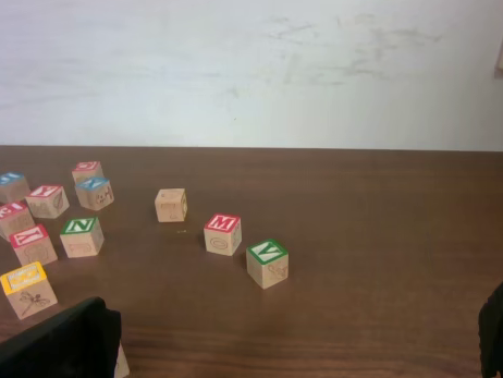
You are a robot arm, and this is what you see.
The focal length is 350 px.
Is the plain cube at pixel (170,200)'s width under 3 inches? yes
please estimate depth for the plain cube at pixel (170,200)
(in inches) approximately 16.2 inches
